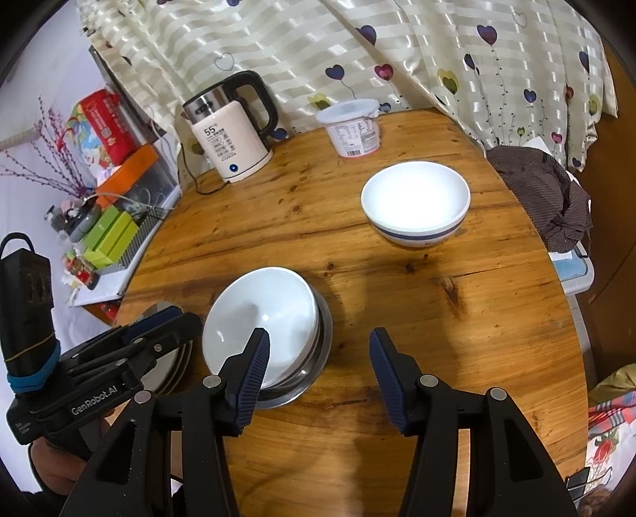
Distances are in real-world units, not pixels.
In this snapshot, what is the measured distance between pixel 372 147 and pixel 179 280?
0.422 meters

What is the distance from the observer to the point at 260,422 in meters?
0.197

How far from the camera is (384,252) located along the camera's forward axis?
0.266 meters

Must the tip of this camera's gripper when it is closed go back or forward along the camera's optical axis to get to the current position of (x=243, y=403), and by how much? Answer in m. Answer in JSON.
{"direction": "back", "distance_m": 0.056}

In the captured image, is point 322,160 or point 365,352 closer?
point 365,352

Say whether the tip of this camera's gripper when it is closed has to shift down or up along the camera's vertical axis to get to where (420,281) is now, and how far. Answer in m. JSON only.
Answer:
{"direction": "up", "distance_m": 0.025}

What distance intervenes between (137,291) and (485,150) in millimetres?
967

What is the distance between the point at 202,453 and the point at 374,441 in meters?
0.163

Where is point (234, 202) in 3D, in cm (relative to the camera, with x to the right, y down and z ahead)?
(-17.2, -14.0, 47.3)

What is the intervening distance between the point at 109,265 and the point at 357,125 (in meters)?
0.758

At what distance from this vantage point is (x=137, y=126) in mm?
589

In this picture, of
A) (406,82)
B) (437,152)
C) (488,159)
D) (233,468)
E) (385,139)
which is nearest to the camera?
(233,468)

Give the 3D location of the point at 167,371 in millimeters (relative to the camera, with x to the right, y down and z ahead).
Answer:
(-175, 119, 229)

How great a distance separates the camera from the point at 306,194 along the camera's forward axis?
392 mm

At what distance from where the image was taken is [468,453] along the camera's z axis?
0.122 metres

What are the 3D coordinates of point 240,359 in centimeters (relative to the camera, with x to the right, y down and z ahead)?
(-3.2, 3.7, 9.3)

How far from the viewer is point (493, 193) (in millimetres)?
257

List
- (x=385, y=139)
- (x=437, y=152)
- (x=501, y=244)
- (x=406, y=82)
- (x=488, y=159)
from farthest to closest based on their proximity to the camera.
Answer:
1. (x=488, y=159)
2. (x=406, y=82)
3. (x=385, y=139)
4. (x=437, y=152)
5. (x=501, y=244)

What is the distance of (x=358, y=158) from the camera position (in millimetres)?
410

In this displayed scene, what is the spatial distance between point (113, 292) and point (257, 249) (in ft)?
1.691

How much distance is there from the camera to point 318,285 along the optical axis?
0.893ft

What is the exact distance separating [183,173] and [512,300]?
82.8 centimetres

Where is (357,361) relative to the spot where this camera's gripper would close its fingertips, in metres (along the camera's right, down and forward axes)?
(0.034, 0.045, 0.077)

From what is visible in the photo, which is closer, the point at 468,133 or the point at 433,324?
the point at 433,324

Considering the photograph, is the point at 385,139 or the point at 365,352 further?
the point at 385,139

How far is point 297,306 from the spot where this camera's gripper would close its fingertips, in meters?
0.082

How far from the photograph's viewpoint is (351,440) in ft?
0.537
